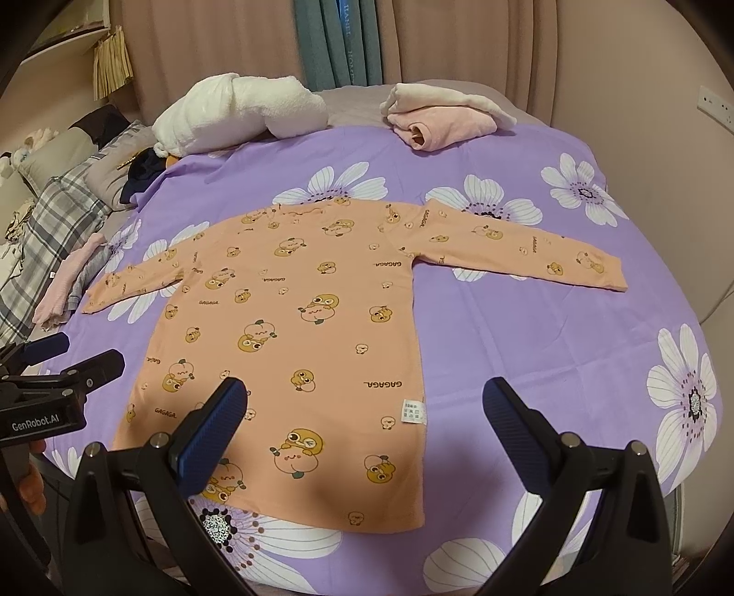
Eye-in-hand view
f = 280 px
Okay, the point at (x=328, y=413) versus the point at (x=308, y=504): which one's closer to the camera? The point at (x=308, y=504)
Compute the depth of the point at (x=403, y=190) in camera coordinates. 47.9 centimeters
Can you tell how far the point at (x=440, y=76) is from the camera? 97.4 centimeters
Report the depth value at the point at (x=191, y=136). 50.7 centimeters
Compare the depth of the point at (x=336, y=77) and the point at (x=310, y=326); which is closer to the camera? The point at (x=310, y=326)
Estimate the distance that separates the point at (x=336, y=77) and the point at (x=328, y=413). 138.1 centimeters
